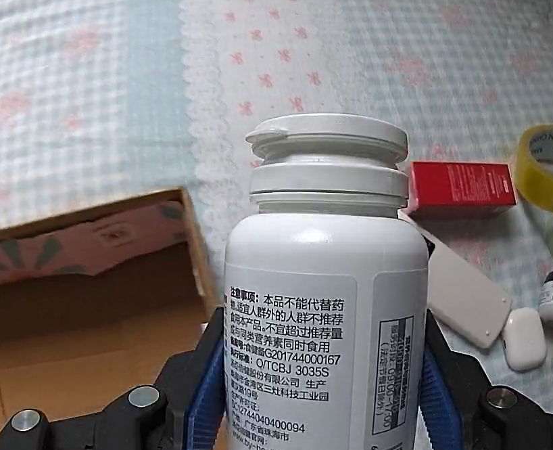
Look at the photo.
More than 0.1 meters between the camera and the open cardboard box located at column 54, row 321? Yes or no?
yes
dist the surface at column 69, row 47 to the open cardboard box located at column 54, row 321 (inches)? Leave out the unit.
11.3
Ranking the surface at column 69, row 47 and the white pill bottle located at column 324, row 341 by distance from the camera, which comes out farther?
surface at column 69, row 47
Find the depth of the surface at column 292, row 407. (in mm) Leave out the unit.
84
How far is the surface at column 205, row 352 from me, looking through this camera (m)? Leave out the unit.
0.102
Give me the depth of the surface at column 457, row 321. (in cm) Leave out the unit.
33.0
